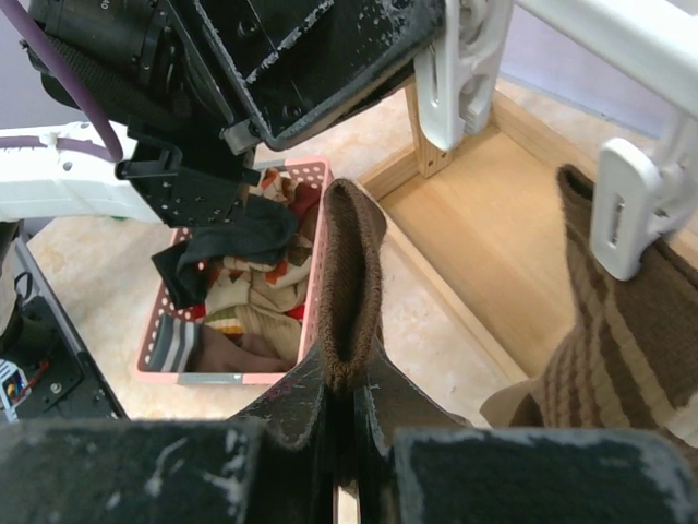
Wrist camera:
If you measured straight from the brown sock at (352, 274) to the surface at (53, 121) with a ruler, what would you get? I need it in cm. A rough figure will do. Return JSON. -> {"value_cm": 92}
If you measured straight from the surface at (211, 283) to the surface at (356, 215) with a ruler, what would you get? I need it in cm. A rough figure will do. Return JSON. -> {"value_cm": 51}
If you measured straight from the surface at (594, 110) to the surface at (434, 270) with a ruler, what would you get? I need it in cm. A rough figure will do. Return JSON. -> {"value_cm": 32}
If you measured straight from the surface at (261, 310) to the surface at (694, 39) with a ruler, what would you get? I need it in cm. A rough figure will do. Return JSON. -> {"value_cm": 54}
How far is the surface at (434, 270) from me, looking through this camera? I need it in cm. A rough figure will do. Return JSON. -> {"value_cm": 58}
